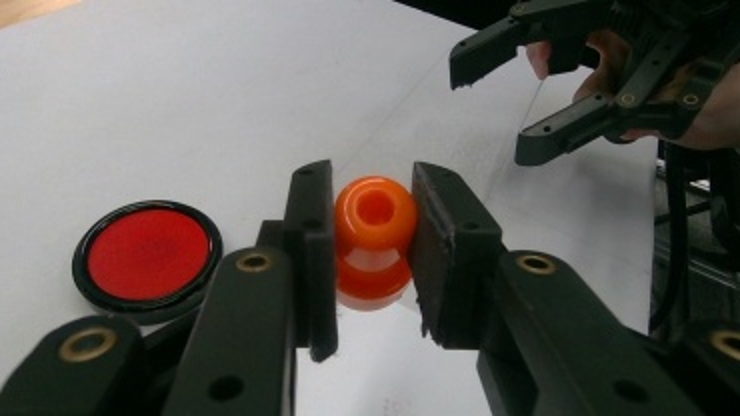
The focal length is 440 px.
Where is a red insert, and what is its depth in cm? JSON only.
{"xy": [149, 255], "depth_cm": 21.0}
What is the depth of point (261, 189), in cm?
26.4
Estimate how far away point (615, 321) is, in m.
0.06
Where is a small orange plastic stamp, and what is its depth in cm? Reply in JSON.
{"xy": [375, 215], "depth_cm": 10.5}
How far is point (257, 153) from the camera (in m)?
0.28
